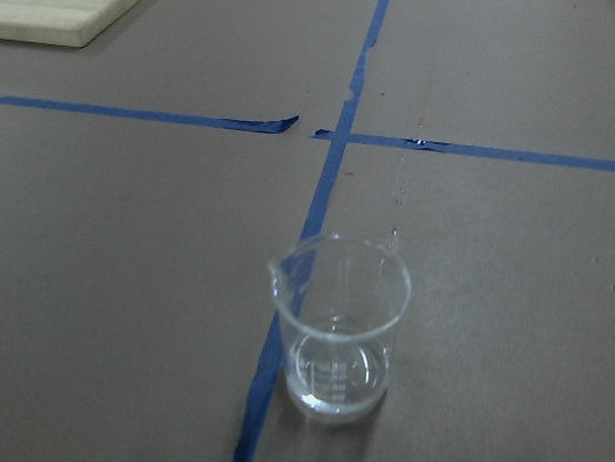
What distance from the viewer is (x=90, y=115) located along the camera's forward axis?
1.247 ft

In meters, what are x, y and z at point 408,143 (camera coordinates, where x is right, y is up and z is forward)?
(0.066, 0.057, 0.350)

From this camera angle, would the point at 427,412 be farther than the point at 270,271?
No

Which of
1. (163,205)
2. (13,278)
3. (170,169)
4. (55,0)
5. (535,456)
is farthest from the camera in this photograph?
(55,0)

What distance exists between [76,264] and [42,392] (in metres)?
0.073

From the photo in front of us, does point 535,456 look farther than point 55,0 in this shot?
No

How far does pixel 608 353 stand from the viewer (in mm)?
239

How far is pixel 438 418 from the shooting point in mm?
219

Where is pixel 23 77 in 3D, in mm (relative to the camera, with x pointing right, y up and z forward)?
(-225, 122, 421)

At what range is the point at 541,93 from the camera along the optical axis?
39.0 cm

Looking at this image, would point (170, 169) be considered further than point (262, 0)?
No

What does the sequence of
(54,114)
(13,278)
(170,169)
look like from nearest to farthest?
(13,278), (170,169), (54,114)

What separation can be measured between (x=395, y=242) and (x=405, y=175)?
58 millimetres

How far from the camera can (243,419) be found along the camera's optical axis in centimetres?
22.0

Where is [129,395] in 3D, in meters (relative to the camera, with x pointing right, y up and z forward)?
(-0.075, -0.069, 0.228)

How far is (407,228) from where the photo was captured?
29.5 centimetres

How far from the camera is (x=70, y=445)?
213 mm

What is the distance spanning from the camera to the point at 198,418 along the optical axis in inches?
8.67

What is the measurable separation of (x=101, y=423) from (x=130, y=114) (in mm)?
232

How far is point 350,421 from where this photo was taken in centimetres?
21.8

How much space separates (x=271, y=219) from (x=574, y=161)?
0.632ft

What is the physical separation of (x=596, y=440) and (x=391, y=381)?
0.268ft

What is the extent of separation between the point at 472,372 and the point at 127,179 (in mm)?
225
